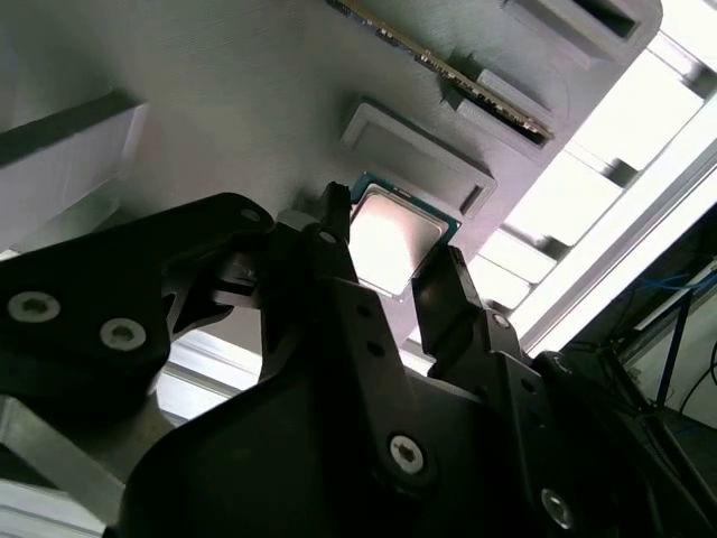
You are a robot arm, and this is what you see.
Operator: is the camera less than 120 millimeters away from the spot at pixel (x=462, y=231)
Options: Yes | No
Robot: No
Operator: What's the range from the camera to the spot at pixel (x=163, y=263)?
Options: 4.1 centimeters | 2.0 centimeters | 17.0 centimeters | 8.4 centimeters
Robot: 8.4 centimeters
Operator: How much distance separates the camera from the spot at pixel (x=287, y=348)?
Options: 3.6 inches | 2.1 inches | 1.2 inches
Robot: 3.6 inches
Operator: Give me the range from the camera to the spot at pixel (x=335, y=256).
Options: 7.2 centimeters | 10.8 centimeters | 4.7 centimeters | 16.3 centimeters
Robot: 10.8 centimeters
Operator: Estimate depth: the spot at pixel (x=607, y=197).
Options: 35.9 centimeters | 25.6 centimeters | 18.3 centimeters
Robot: 18.3 centimeters
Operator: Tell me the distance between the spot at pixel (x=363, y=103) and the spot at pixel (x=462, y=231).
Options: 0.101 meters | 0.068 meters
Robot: 0.068 meters
